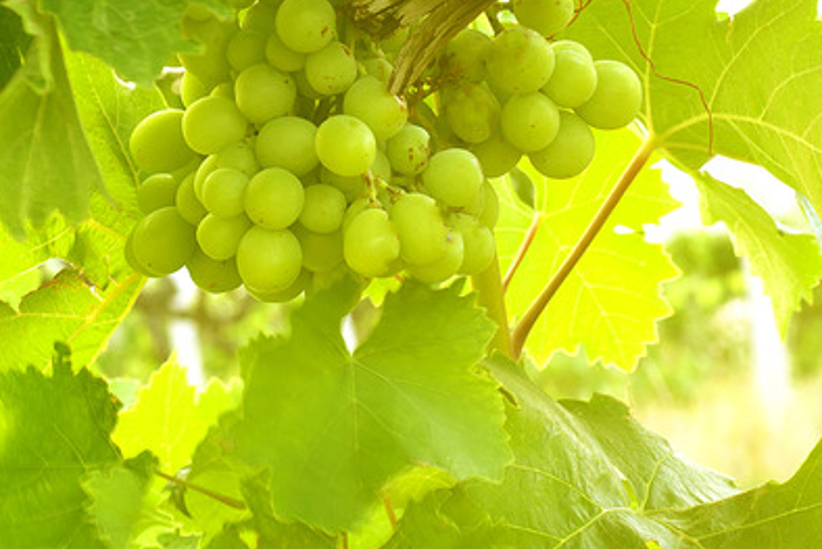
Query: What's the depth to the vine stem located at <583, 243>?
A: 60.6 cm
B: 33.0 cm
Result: A
